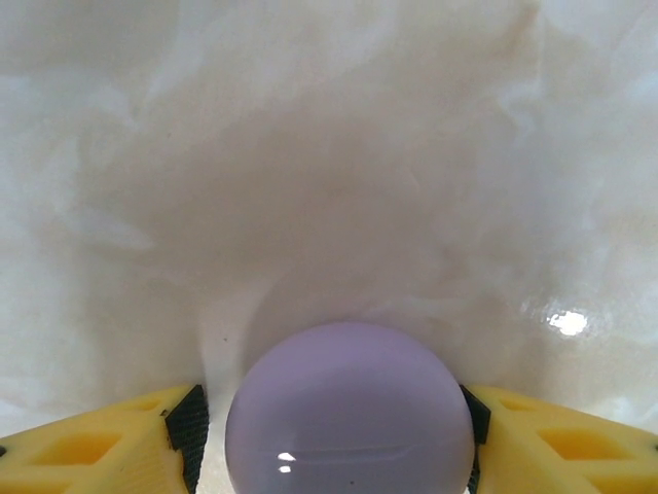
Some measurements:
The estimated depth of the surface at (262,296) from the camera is 0.086 m.
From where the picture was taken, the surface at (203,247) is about 0.083 m away.
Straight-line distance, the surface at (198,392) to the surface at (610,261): 0.092 m.
